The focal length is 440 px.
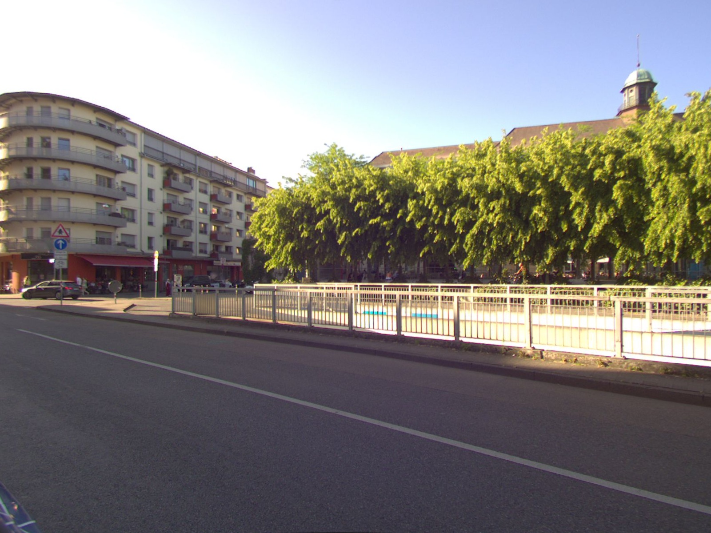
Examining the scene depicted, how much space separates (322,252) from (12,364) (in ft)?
58.6

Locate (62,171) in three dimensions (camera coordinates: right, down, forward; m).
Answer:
(-28.17, -8.85, 41.76)

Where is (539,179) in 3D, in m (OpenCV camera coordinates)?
(7.53, -3.45, 18.38)

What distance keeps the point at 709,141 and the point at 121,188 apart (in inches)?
1964

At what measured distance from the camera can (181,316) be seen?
14.9m

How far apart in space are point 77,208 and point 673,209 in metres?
46.5

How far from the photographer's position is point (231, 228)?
227 feet

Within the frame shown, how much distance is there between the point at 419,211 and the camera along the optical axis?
21682 mm

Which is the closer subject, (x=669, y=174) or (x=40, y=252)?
(x=669, y=174)

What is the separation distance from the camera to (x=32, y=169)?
40.7m

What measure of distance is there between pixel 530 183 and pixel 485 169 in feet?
8.18

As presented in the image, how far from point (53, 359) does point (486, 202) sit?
16488mm

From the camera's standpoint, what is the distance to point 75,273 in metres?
42.2

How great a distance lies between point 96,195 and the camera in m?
42.6

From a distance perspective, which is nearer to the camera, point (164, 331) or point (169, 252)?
point (164, 331)

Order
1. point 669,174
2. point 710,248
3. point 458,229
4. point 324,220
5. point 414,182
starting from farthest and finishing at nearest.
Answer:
point 324,220
point 414,182
point 458,229
point 669,174
point 710,248

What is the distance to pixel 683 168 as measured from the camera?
15319mm

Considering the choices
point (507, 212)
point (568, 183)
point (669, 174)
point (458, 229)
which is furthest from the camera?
point (458, 229)

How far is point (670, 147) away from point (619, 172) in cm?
165

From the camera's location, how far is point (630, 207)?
54.0 feet

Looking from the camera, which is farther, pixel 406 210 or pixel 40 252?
pixel 40 252

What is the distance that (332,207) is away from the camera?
78.0 feet

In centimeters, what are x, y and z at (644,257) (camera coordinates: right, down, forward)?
(1047, -33, 1643)
